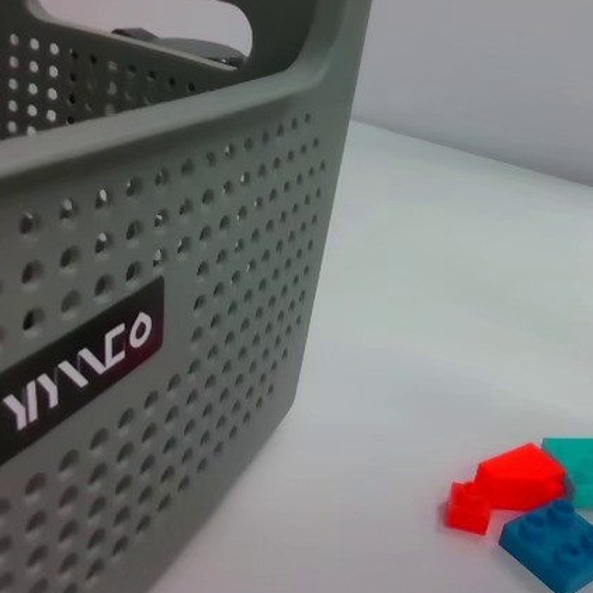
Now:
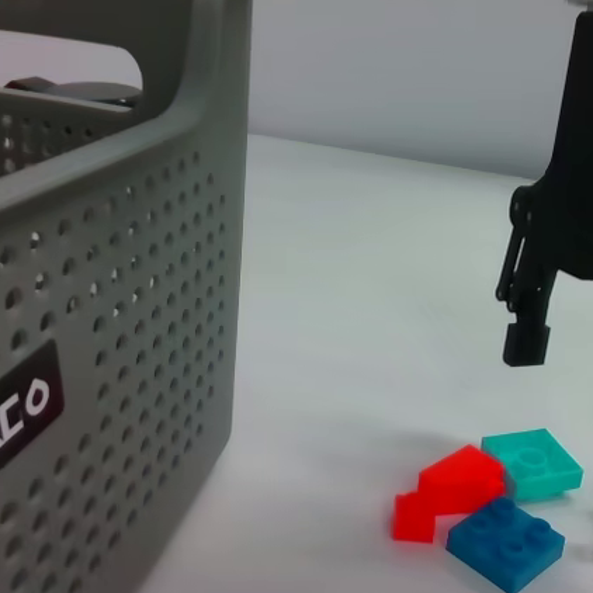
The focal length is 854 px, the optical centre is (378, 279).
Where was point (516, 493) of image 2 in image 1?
[574, 498]
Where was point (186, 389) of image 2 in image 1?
[265, 348]
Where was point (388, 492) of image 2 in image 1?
[444, 479]
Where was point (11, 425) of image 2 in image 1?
[114, 353]
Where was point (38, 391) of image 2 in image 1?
[142, 324]
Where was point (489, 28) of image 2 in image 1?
[582, 34]
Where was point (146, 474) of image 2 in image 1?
[221, 424]
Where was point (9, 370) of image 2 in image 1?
[120, 299]
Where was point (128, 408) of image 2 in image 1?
[215, 356]
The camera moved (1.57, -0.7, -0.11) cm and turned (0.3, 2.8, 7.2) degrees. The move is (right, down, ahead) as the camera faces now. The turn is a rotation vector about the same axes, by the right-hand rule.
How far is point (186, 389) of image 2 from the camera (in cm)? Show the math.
In image 1: (265, 348)
Lens distortion: small
Corrected for the turn = (265, 348) rotated by (-0.3, -2.8, -7.2) degrees = (232, 369)
Disparity in x = 232 − 186 = 46 px
Pixels from centre = 232 − 378 = -146 px
Depth = (focal length × move right − pixels from centre × move ahead) ÷ disparity = (854 × 1.57 − (-146) × (-0.11)) ÷ 46 = (1340.78 − 16.06) ÷ 46 = 1324.72 ÷ 46 = 28.8 cm
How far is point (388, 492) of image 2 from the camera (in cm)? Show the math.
In image 1: (444, 479)
Lens distortion: small
Corrected for the turn = (444, 479) rotated by (-0.3, -2.8, -7.2) degrees = (427, 476)
Disparity in x = 427 − 388 = 39 px
Pixels from centre = 427 − 378 = 49 px
Depth = (focal length × move right − pixels from centre × move ahead) ÷ disparity = (854 × 1.57 − 49 × (-0.11)) ÷ 39 = (1340.78 − (-5.39)) ÷ 39 = 1346.17 ÷ 39 = 34.5 cm
